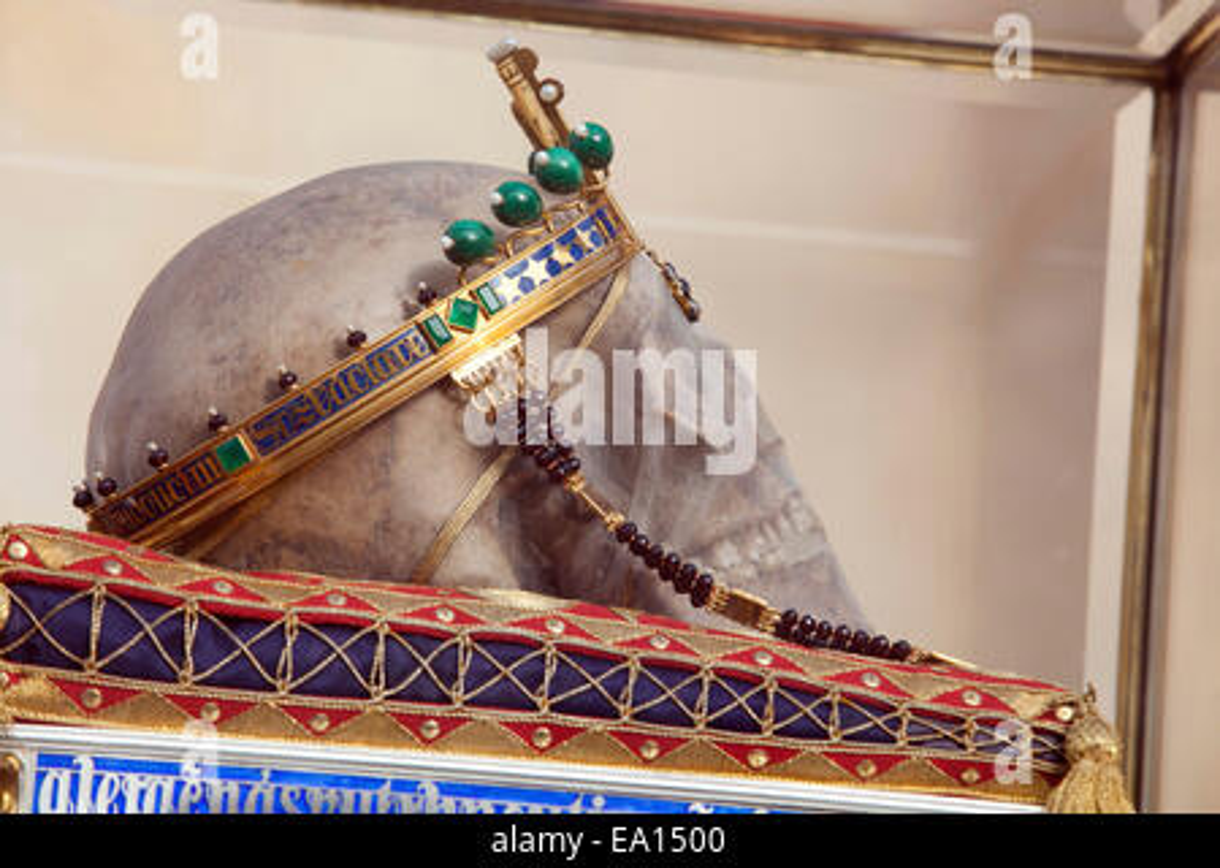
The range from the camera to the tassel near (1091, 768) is 78.0 cm.
